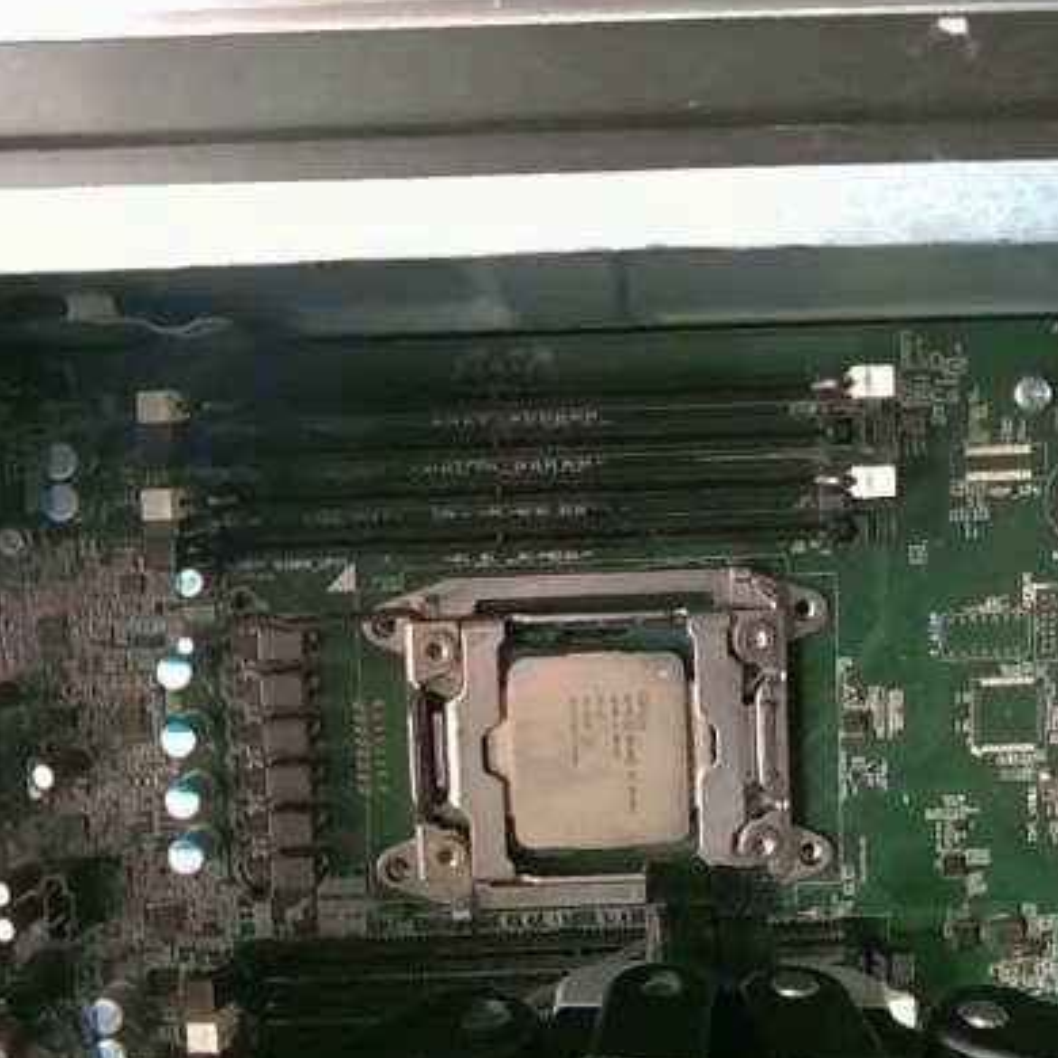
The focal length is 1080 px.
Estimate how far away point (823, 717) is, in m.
0.246
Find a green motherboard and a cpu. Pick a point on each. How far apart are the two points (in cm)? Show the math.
Green motherboard: at (999, 733), depth: about 24.7 cm
Cpu: at (598, 750), depth: about 23.8 cm
Offset across the image: about 9.2 cm
Depth offset = 24.7 - 23.8 = 0.9 cm
Distance = sqrt(offset across the image^2 + depth offset^2) = sqrt(9.2^2 + 0.9^2) = 9.2 cm
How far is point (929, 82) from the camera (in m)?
0.089
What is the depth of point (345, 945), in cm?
24.6
